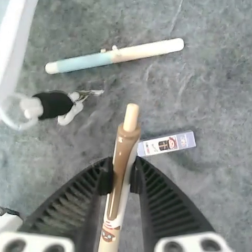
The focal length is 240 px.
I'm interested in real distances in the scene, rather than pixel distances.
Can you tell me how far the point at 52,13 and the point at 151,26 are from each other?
0.102 metres

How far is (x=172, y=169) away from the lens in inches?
10.05

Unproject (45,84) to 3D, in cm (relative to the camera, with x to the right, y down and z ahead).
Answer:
(-8.7, -4.5, 26.3)

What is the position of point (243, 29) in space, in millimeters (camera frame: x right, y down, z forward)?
(112, -92, 221)

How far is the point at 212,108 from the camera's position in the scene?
23.8cm

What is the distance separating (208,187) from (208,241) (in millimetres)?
191

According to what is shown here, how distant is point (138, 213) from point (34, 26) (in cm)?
23.1

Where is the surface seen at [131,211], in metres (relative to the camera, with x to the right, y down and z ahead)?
(0.007, 0.098, 0.272)

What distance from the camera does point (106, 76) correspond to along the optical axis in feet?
0.822

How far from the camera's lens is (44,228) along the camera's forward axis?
8.2cm

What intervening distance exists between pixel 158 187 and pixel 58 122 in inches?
7.41

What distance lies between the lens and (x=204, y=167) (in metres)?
0.249

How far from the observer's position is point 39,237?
3.04 inches

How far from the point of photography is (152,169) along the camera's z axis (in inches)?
4.69

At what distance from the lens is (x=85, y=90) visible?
0.257 m

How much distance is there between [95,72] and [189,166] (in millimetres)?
142

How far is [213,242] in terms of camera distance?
0.241ft

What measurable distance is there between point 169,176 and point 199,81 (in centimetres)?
10.6
